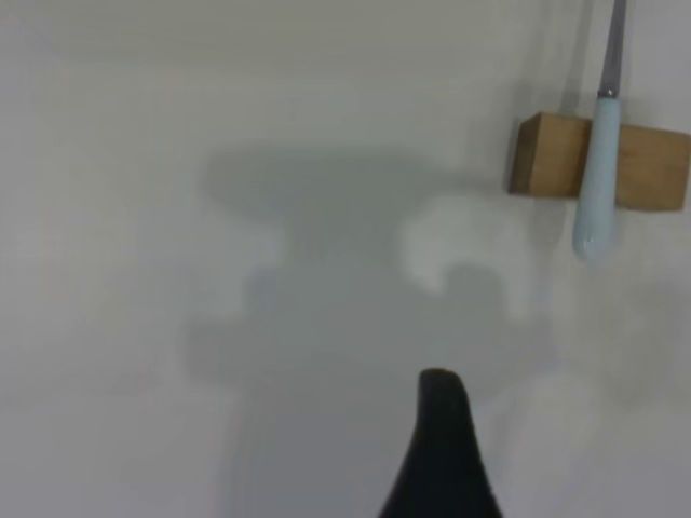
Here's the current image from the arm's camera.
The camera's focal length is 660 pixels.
> What depth does the camera see the spot at pixel column 583, row 55 at? I need it in meters.
0.299 m.
> What is the distance between the spot at pixel column 195, row 209 and the spot at pixel column 544, row 487, measured point to point? I need it in meters.
0.204 m.
> How far are the spot at pixel column 179, row 149 and the spot at pixel column 583, row 55 from each other? I need it in meters.
0.186 m.
